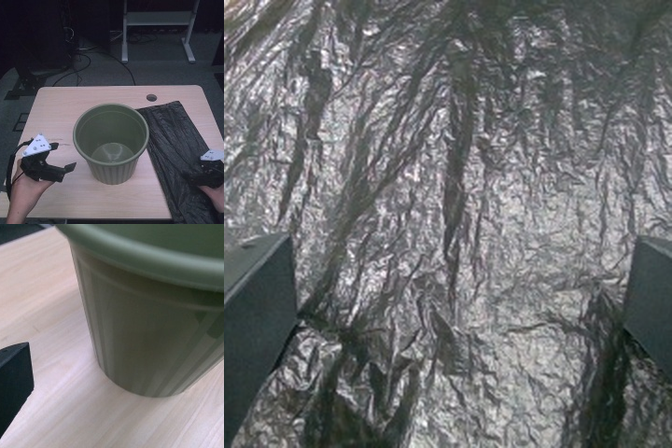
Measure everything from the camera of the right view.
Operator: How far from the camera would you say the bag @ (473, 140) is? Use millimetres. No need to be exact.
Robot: Approximately 146 millimetres
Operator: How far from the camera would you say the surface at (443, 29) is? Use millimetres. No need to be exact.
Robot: Approximately 174 millimetres
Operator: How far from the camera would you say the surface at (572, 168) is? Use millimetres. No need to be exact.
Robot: Approximately 142 millimetres
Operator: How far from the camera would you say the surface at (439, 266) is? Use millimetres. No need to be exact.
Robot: Approximately 122 millimetres
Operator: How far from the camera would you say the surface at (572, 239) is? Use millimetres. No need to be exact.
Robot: Approximately 131 millimetres
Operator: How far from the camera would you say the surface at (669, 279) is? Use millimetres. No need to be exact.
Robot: Approximately 82 millimetres
